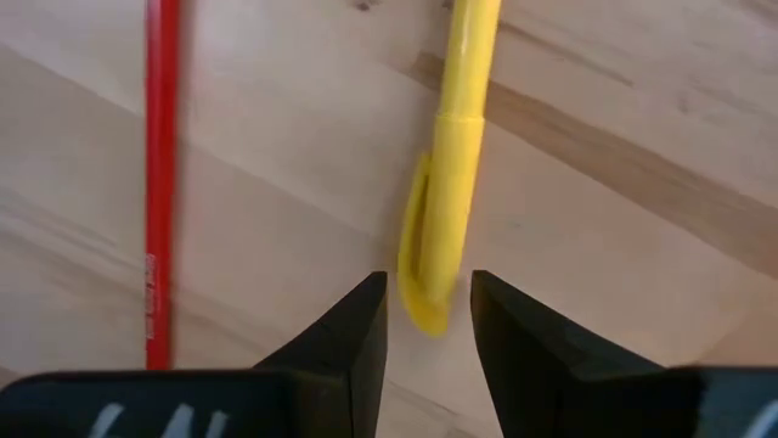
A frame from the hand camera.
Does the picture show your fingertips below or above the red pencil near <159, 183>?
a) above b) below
b
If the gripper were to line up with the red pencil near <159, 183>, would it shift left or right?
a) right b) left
b
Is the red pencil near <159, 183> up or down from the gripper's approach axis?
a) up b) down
a
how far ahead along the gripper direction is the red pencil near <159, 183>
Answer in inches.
0.6 inches
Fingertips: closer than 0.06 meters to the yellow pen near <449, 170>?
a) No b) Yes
b
